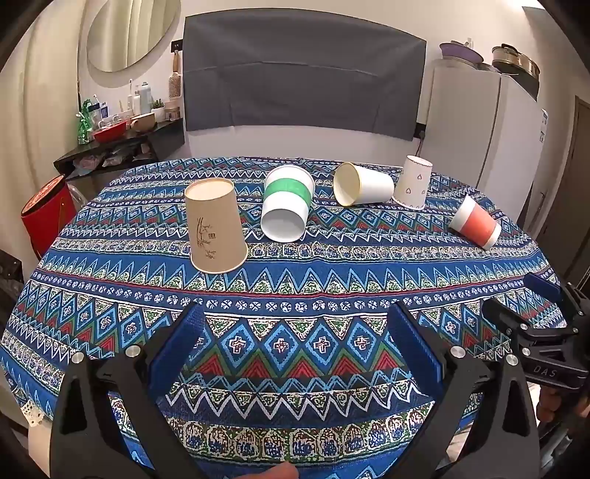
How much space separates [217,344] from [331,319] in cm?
10.5

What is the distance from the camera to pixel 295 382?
0.493 ft

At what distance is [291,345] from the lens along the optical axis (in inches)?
7.02

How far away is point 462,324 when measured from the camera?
19.0 cm

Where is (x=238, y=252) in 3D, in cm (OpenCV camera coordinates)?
(-6.1, 1.3, 24.4)

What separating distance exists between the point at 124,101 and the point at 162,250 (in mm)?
1066

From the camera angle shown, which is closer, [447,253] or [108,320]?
[108,320]

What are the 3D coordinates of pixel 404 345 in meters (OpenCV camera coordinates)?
(0.050, 0.048, 0.086)

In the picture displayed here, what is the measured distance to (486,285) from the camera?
238mm

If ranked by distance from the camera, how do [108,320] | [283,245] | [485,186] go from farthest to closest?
[485,186]
[283,245]
[108,320]

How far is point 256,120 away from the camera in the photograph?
929mm

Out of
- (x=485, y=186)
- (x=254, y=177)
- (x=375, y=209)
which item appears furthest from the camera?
(x=485, y=186)

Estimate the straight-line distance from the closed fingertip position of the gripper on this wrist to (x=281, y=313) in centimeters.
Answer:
8.3

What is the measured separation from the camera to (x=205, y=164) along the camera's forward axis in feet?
1.538

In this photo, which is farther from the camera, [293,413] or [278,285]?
[278,285]

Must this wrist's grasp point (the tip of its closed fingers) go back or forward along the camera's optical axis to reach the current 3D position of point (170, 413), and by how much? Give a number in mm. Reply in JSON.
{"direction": "back", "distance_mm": 19}

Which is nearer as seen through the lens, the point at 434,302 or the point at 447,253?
the point at 434,302

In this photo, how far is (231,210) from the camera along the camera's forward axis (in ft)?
0.715

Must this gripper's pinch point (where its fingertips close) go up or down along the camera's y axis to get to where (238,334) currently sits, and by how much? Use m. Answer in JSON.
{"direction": "down", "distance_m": 0.047}

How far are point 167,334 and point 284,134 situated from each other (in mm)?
1056

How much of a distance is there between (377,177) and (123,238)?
416mm

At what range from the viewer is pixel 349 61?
77.3 centimetres

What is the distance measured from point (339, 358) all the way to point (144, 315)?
18.8 cm

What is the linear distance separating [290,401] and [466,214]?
0.370 m

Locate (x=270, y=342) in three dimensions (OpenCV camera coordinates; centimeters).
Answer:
(-2.0, 8.7, 17.9)

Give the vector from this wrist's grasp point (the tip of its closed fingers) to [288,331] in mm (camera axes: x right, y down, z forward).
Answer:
(-5, 45, 59)

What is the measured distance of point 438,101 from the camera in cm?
82.9
